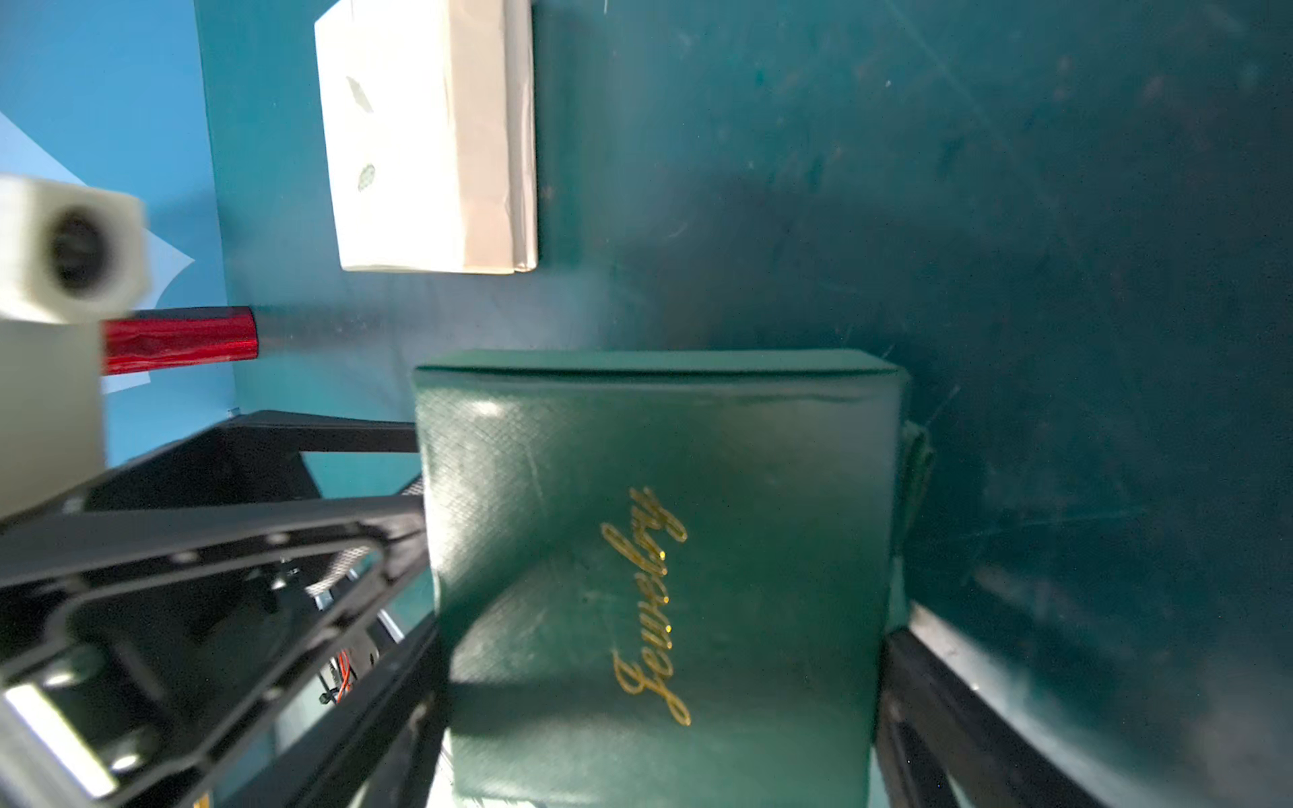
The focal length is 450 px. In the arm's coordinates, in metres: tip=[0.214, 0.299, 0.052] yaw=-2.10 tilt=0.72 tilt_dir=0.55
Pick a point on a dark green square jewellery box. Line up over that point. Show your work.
Dark green square jewellery box: pixel (662, 500)
Going straight down, the gripper lands at: (669, 651)
Gap right in the image ~ 0.007 m
Gap up in the image ~ 0.037 m
Image right, in the arm's axes = (cos(yaw), sin(yaw)) = (cos(-2.10), sin(-2.10)) = (-0.505, -0.863)
Image up, in the arm's axes = (-sin(yaw), cos(yaw)) = (0.863, -0.505)
Move = gap right * image right + gap up * image up = 0.007 * (-0.505, -0.863) + 0.037 * (0.863, -0.505) = (0.028, -0.025) m
Goal = tip + move = (0.214, 0.299) + (0.028, -0.025) = (0.242, 0.274) m
Length of the move = sqrt(0.028**2 + (-0.025)**2) = 0.038 m
Lined up to begin with (within 0.02 m)? 0.038 >= 0.02, so no
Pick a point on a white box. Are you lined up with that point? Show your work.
White box: pixel (424, 65)
Going straight down, the gripper lands at: (669, 651)
Gap right in the image ~ -0.094 m
Gap up in the image ~ 0.134 m
Image right, in the arm's axes = (cos(yaw), sin(yaw)) = (cos(-2.10), sin(-2.10)) = (-0.505, -0.863)
Image up, in the arm's axes = (-sin(yaw), cos(yaw)) = (0.863, -0.505)
Move = gap right * image right + gap up * image up = -0.094 * (-0.505, -0.863) + 0.134 * (0.863, -0.505) = (0.163, 0.013) m
Goal = tip + move = (0.214, 0.299) + (0.163, 0.013) = (0.377, 0.312) m
Length of the move = sqrt(0.163**2 + 0.013**2) = 0.164 m
Lined up (within 0.02 m)? 0.164 >= 0.02, so no
